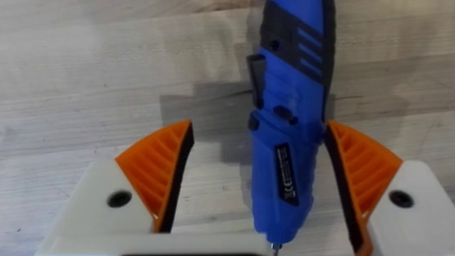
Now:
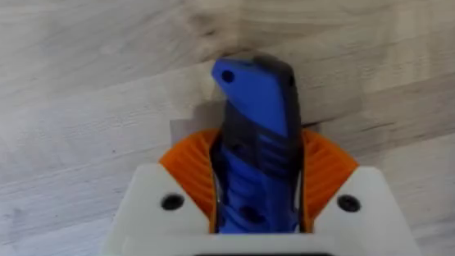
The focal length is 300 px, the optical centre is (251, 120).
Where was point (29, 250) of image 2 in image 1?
[14, 171]
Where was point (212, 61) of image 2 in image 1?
[206, 13]
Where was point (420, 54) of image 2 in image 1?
[392, 35]
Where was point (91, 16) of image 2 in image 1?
out of view
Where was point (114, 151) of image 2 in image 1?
[106, 85]
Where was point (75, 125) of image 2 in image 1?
[73, 55]
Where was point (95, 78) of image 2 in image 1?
[98, 12]
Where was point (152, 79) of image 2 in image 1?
[149, 21]
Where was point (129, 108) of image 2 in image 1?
[124, 46]
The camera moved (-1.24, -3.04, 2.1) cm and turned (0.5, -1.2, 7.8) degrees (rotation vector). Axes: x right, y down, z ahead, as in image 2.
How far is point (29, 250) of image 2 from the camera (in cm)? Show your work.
In image 1: (14, 171)
Lens distortion: small
With the camera's turn undone = (14, 171) rotated by (-0.5, 1.2, -7.8) degrees = (33, 204)
Shift in y = 204 - 250 = -46 px
Pixels from centre = 204 - 120 = 84 px
Depth = (focal length * move down - pixels from centre * move ahead) / shift = (300 * (-3.04) - 84 * 2.1) / (-46) = (-912 - 176.4) / (-46) = -1088.4 / (-46) = 23.7 cm
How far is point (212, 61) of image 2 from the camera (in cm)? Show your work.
In image 1: (206, 13)
Lens distortion: small
With the camera's turn undone = (206, 13) rotated by (-0.5, 1.2, -7.8) degrees = (199, 23)
Shift in y = 23 - 61 = -38 px
Pixels from centre = 23 - 120 = -97 px
Depth = (focal length * move down - pixels from centre * move ahead) / shift = (300 * (-3.04) - (-97) * 2.1) / (-38) = (-912 - (-203.7)) / (-38) = -708.3 / (-38) = 18.6 cm
